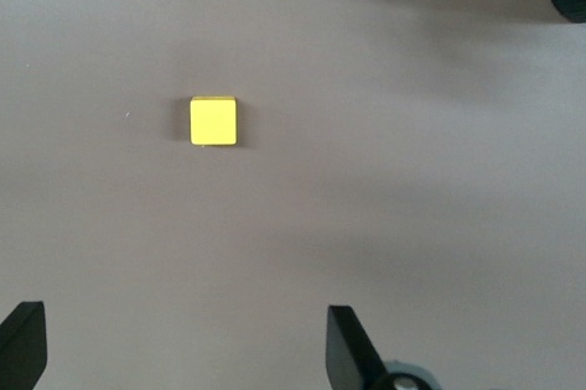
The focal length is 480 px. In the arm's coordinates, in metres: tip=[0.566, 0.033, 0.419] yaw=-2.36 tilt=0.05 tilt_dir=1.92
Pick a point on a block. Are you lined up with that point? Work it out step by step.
Block: at (214, 119)
Going straight down, the gripper lands at: (216, 141)
Offset right in the picture ~ -0.002 m
Offset up in the picture ~ 0.024 m
Picture right, in the arm's axes = (cos(yaw), sin(yaw)) = (cos(-2.36), sin(-2.36)) = (-0.710, -0.704)
Picture up, in the arm's axes = (-sin(yaw), cos(yaw)) = (0.704, -0.710)
Move = offset right * picture right + offset up * picture up = -0.002 * (-0.710, -0.704) + 0.024 * (0.704, -0.710) = (0.018, -0.016) m
Goal = tip + move = (0.566, 0.033) + (0.018, -0.016) = (0.584, 0.017) m
Distance to move = sqrt(0.018**2 + (-0.016)**2) = 0.024 m
Lined up (within 0.02 m)? 0.024 >= 0.02, so no
